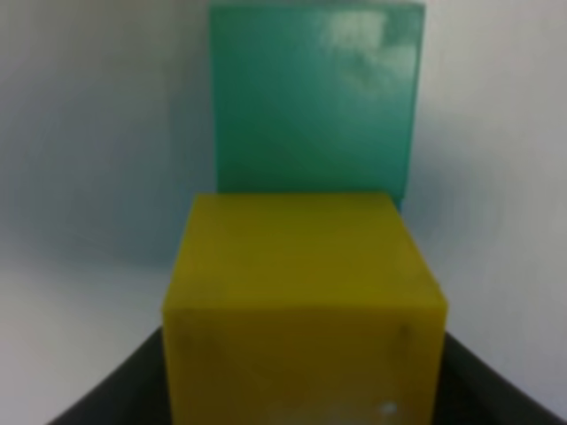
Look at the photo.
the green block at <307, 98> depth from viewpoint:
0.12 metres.
